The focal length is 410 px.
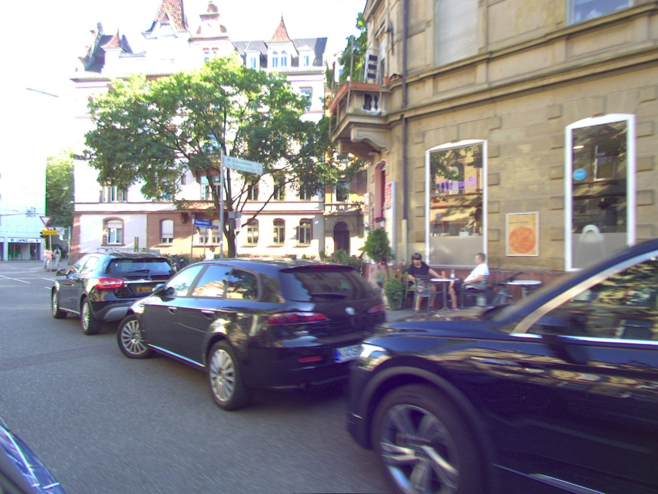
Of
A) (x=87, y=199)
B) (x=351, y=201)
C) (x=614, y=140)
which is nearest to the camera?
(x=614, y=140)

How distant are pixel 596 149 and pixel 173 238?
3461cm

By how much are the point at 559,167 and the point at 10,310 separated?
13.8 metres

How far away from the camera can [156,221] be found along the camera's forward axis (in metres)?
38.0

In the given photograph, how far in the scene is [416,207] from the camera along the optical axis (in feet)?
32.8

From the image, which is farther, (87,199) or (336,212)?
(87,199)

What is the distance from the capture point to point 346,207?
35.9 m

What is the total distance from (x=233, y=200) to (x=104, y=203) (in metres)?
20.3

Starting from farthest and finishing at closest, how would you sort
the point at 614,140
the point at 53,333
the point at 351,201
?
the point at 351,201, the point at 614,140, the point at 53,333

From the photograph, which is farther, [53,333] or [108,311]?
[53,333]

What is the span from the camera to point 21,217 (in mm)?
59931

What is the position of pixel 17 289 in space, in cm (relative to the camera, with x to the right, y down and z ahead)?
(-1311, 173, 1779)

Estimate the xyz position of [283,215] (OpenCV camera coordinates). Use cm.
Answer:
(-395, -275, 3661)

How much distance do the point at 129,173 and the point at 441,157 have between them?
17987 mm

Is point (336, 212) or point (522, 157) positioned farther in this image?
point (336, 212)

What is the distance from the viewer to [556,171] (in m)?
7.87

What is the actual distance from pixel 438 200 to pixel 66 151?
246 feet

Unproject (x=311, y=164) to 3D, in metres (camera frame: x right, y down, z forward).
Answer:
(-0.95, -4.44, 22.64)

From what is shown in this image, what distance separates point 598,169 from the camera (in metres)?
10.5

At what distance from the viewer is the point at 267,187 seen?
30.1 metres

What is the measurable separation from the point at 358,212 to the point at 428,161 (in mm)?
26146

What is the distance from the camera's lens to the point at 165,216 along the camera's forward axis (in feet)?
124

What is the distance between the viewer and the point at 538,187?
810 cm
